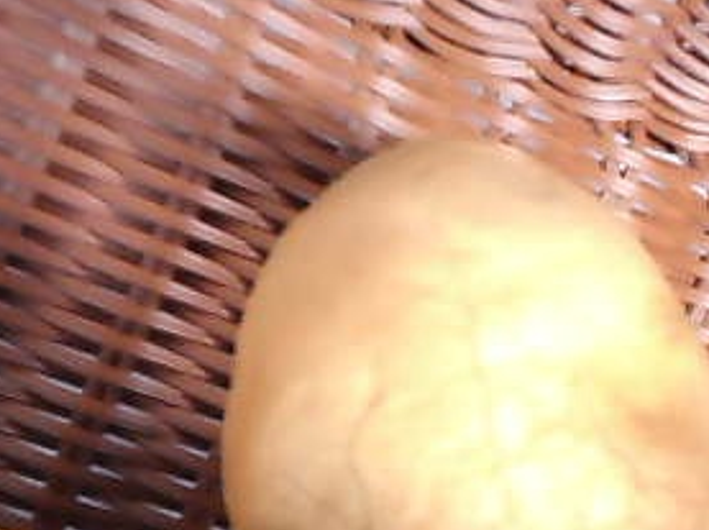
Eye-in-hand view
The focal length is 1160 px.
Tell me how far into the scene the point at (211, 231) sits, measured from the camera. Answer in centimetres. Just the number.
21.1
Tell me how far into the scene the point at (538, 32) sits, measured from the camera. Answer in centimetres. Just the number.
22.3
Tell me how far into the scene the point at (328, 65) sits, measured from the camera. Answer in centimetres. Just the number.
22.1
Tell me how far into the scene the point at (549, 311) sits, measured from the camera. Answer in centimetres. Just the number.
11.4
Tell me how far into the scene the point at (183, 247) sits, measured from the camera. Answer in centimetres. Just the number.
21.0
